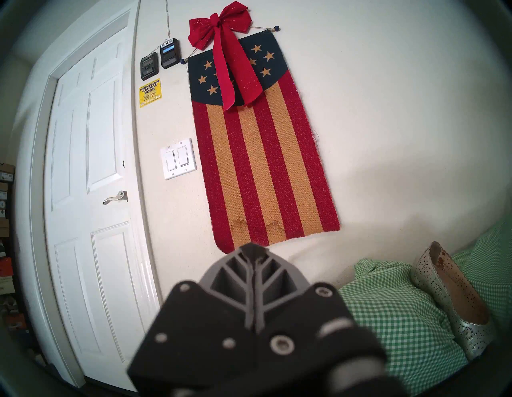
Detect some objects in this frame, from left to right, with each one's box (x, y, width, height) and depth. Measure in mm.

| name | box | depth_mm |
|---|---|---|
| white door | [44, 28, 102, 362] | 740 |
| silver door handle | [103, 191, 25, 14] | 684 |
| yellow sticker | [139, 78, 23, 29] | 693 |
| black garage door control | [140, 52, 19, 28] | 692 |
| white light switch | [160, 138, 37, 42] | 625 |
| red bow | [188, 1, 75, 110] | 647 |
| striped flag banner | [188, 30, 152, 223] | 557 |

